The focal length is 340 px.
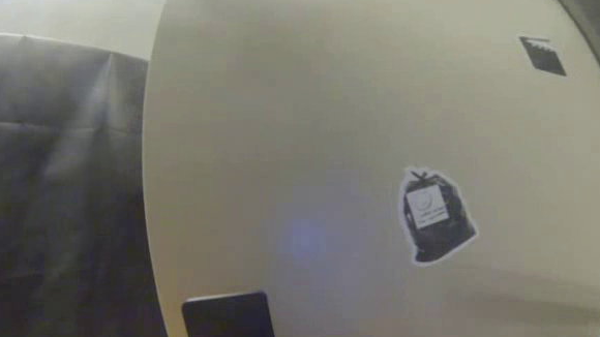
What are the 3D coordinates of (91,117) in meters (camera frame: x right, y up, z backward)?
(-0.534, 0.192, -0.754)

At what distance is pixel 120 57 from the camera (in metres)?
0.866

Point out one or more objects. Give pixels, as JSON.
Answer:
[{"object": "pale shoe cabinet door", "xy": [394, 111]}]

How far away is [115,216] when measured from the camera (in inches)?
28.49

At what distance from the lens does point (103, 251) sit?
668mm

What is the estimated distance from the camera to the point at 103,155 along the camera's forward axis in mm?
755

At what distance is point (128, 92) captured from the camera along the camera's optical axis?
87.4 cm

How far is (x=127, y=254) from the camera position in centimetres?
71.4

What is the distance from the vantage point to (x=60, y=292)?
0.551 metres

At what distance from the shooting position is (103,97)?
0.798 meters
